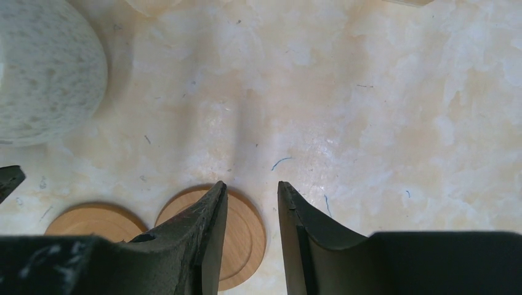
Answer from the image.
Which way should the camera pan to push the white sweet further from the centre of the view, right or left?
right
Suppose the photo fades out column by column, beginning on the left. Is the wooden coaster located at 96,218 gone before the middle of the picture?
yes
